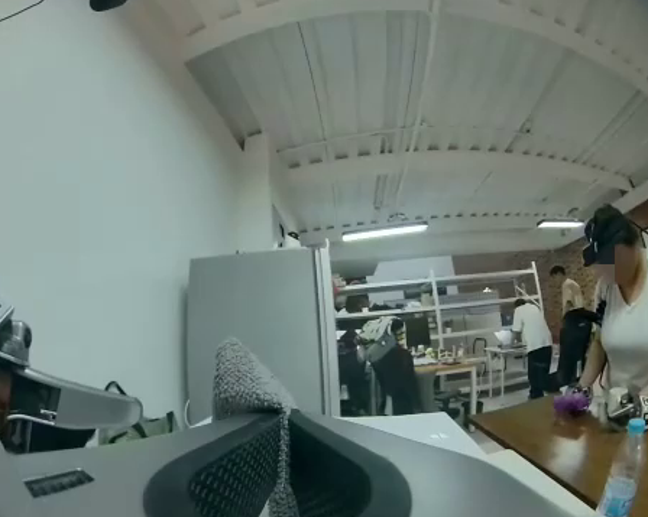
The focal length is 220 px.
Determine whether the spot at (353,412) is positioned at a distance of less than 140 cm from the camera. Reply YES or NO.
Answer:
NO
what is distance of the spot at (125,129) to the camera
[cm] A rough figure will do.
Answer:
67 cm
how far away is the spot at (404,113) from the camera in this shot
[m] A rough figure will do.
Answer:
2.05 m
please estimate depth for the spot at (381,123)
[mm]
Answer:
2168 mm
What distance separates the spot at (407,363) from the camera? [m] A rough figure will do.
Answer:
1.55 m
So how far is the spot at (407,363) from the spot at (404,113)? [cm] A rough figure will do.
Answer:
232 cm
